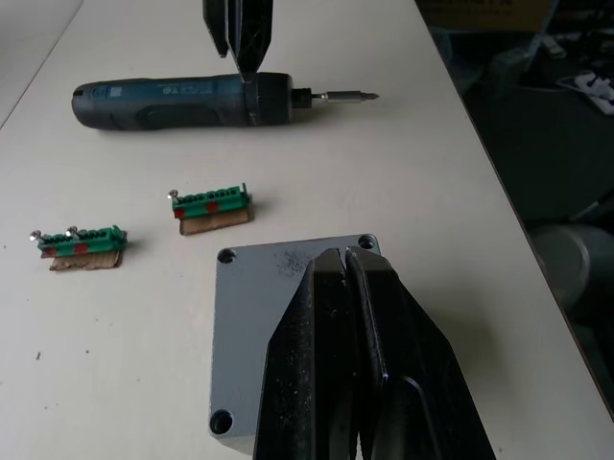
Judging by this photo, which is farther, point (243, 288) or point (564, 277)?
point (564, 277)

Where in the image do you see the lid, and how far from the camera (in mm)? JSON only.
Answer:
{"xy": [260, 306], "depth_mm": 152}

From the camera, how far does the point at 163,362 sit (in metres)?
0.197

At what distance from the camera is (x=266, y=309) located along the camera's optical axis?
15.1 cm

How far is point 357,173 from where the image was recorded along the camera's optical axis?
10.53 inches

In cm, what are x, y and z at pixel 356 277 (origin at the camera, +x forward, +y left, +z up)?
(7.7, -1.0, -1.0)

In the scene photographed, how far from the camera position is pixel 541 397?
0.180 meters

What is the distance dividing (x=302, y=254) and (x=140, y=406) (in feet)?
0.369

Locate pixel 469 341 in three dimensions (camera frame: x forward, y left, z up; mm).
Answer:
(197, -84, -59)

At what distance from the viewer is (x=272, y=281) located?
158 millimetres

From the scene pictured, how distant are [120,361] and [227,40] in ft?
0.661

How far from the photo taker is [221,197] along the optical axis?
237 millimetres

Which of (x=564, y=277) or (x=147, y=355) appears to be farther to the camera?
(x=564, y=277)

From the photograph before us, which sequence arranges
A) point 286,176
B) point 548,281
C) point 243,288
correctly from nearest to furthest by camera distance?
point 243,288 → point 548,281 → point 286,176

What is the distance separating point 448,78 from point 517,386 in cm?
25.4

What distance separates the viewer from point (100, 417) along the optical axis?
0.598ft

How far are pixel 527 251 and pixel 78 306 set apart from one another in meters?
0.266

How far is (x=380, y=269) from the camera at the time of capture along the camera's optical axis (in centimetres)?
7.6
